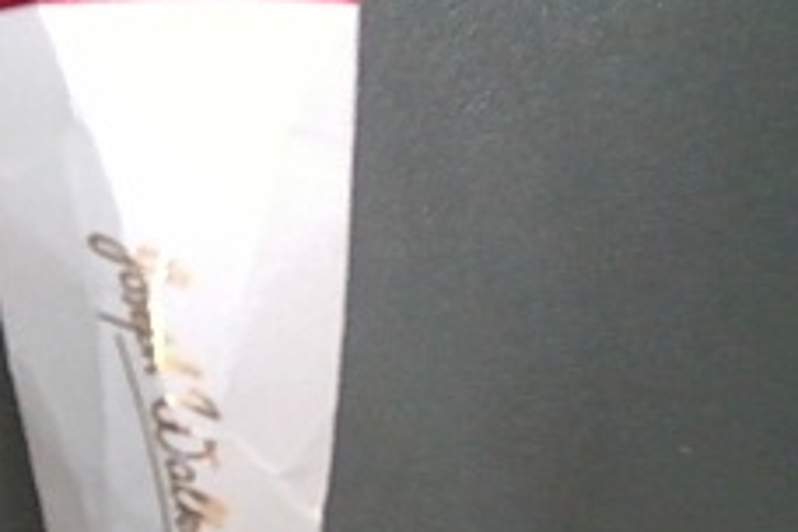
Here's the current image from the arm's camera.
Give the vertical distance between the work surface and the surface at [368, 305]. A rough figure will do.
0 millimeters

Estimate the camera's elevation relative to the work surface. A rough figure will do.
230 millimeters

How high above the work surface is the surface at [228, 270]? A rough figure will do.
105 millimeters

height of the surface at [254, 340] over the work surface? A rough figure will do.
105 millimeters

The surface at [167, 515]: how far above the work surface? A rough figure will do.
108 millimeters

